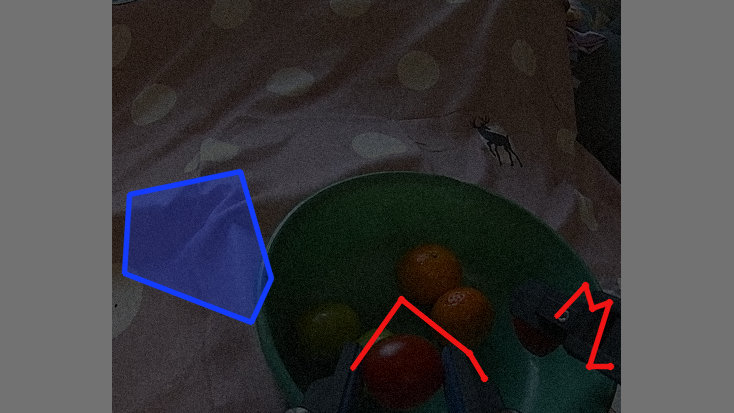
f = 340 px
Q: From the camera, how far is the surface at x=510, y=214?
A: 23.3 cm
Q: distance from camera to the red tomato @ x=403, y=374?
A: 10.0 cm
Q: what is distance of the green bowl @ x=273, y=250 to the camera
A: 16.3 cm
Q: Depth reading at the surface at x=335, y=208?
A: 21.8 cm
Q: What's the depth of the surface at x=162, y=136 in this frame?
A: 35.8 cm
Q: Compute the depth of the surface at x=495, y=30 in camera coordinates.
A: 48.6 cm
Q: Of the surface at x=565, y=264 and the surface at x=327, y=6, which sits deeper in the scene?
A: the surface at x=327, y=6
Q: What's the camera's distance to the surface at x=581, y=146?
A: 54.0 cm
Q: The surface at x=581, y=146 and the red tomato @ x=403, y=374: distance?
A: 61.1 cm
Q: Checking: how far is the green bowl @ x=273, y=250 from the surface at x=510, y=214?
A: 16.7 cm
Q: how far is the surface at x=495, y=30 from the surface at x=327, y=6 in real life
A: 27.7 cm
